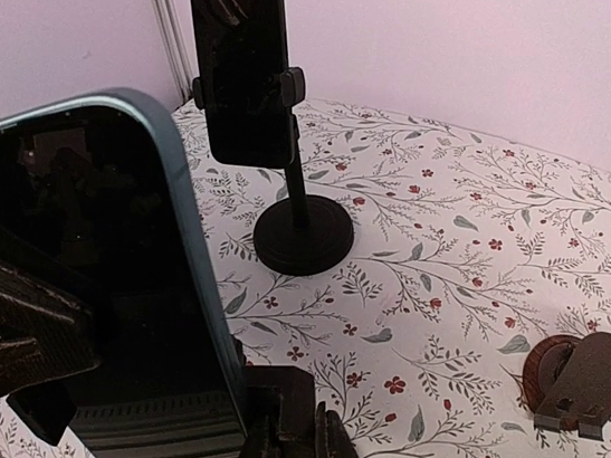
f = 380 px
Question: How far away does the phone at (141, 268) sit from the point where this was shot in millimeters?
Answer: 62 mm.

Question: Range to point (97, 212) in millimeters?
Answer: 57 mm.

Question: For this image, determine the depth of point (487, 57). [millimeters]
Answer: 464 mm.

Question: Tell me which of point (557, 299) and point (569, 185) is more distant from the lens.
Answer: Point (569, 185).

